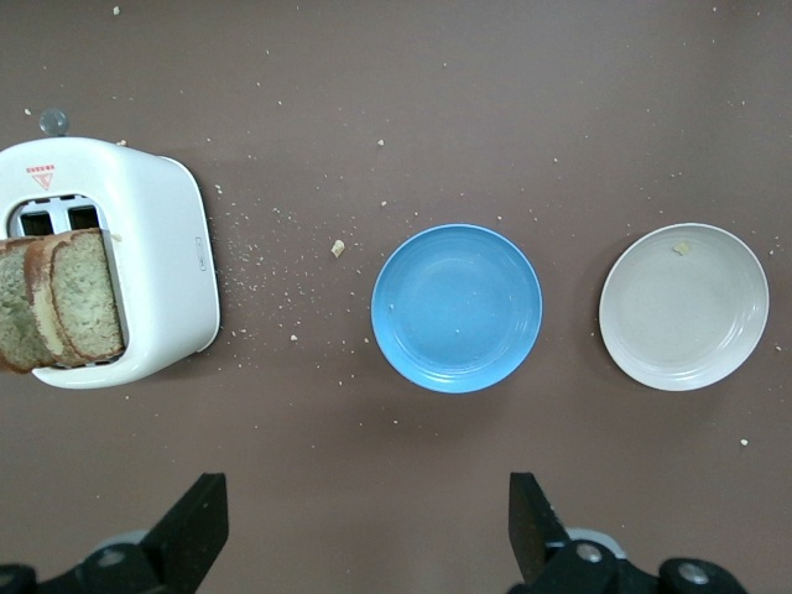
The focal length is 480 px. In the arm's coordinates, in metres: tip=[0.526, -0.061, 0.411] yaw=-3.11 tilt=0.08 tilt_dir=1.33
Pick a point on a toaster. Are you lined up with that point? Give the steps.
Toaster: pixel (64, 185)
Spot straight below the gripper: (398, 299)
Gap right in the picture ≈ -0.279 m
Gap up in the picture ≈ 0.126 m
Picture right, in the arm's axes = (cos(yaw), sin(yaw)) = (cos(-3.11), sin(-3.11)) = (-1.000, -0.032)
Picture up, in the arm's axes = (-sin(yaw), cos(yaw)) = (0.032, -1.000)
Move = gap right · picture right + gap up · picture up = -0.279 · (-1.000, -0.032) + 0.126 · (0.032, -1.000) = (0.283, -0.117) m
Goal = tip + move = (0.526, -0.061) + (0.283, -0.117) = (0.809, -0.178) m
Distance to move = √(0.283² + (-0.117)²) = 0.306 m
Lined up (within 0.02 m)? 0.306 ≥ 0.02, so no
